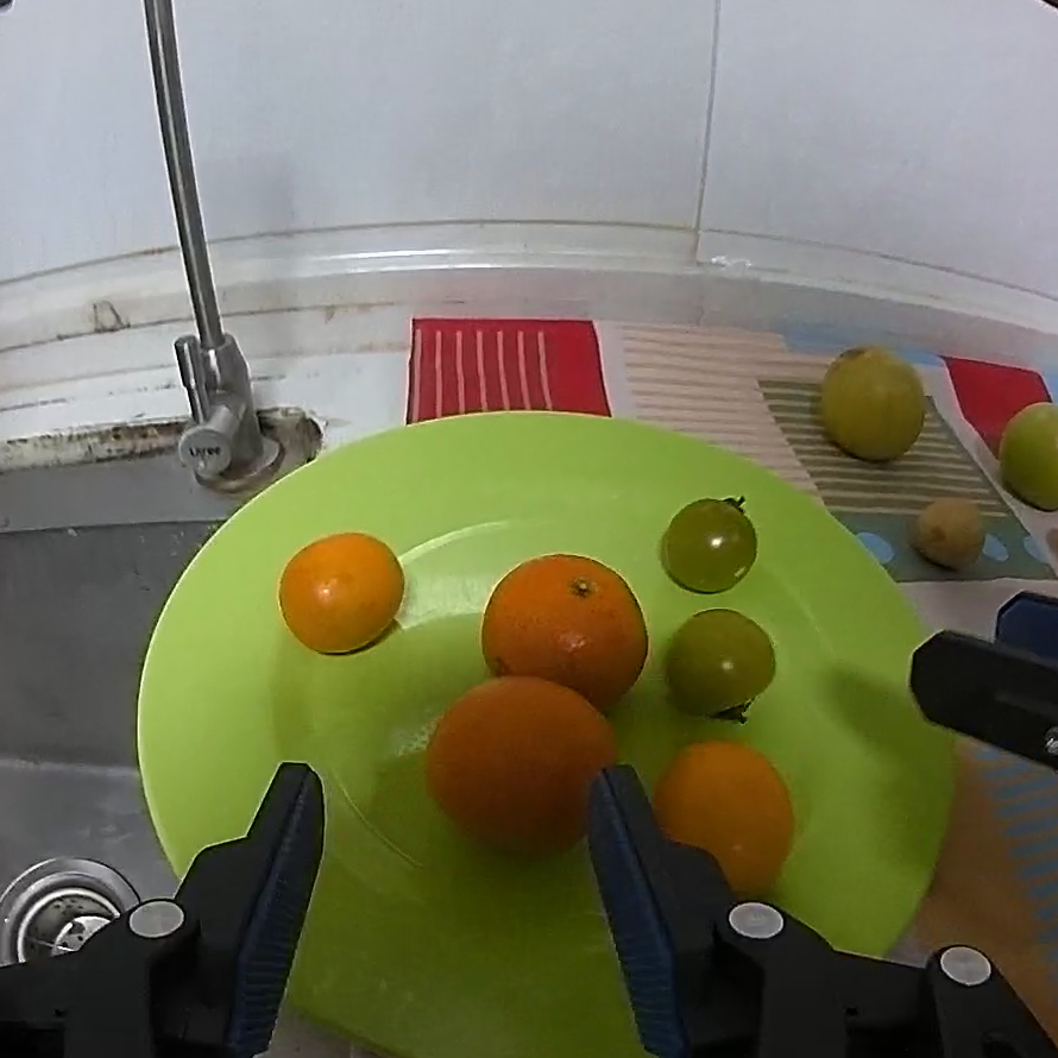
So that the arms' paths don't cross, which object should the left-hand arm in the image handle, the small orange at <342, 590> or the larger orange at <562, 631>?
=> the small orange
Would it be a mistake to describe the larger orange at <562, 631> as being to the left of the small orange at <342, 590> in this photo?
=> yes
